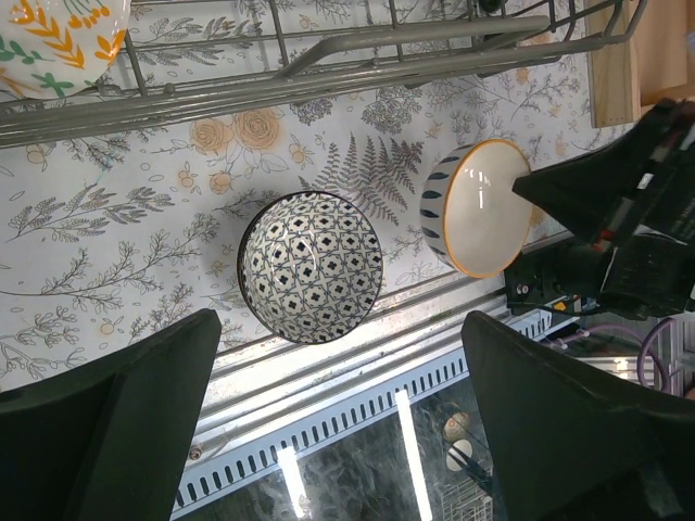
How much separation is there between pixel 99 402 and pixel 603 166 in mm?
337

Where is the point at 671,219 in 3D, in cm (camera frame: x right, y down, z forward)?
(21.7, -3.1, 28.1)

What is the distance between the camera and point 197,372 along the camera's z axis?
0.421 feet

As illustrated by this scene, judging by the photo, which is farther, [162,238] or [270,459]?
[270,459]

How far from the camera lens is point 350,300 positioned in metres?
0.347

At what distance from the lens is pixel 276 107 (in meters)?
0.360

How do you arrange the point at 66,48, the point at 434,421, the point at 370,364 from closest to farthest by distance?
the point at 66,48, the point at 370,364, the point at 434,421

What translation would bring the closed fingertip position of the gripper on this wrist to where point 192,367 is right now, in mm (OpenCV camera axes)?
(-43, 11, -24)

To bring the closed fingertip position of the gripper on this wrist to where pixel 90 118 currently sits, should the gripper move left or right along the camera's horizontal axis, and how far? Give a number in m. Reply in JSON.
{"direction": "left", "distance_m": 0.103}

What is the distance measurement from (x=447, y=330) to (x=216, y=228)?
0.902 ft

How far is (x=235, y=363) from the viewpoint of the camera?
372 millimetres

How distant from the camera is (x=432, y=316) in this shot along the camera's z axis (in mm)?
465

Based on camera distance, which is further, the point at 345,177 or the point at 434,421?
the point at 434,421

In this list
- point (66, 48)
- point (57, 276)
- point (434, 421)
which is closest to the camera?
point (66, 48)

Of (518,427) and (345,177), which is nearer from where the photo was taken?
(518,427)

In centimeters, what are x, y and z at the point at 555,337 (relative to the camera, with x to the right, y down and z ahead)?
(27.7, 9.5, 56.6)

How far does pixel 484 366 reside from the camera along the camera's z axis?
0.418 feet

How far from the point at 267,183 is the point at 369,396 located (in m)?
0.239

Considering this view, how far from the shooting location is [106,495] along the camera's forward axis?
8.1 cm

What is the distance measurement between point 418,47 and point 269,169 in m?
0.199

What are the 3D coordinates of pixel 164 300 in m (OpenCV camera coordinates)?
(-0.150, 0.027, 0.340)

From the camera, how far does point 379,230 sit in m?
0.421

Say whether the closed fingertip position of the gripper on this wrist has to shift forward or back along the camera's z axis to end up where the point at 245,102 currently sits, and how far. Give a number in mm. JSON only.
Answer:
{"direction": "forward", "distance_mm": 53}

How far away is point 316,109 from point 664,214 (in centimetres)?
28.1

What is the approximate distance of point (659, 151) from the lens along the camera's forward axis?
0.889 feet

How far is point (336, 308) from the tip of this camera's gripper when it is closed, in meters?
0.200

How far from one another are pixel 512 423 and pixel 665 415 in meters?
0.050
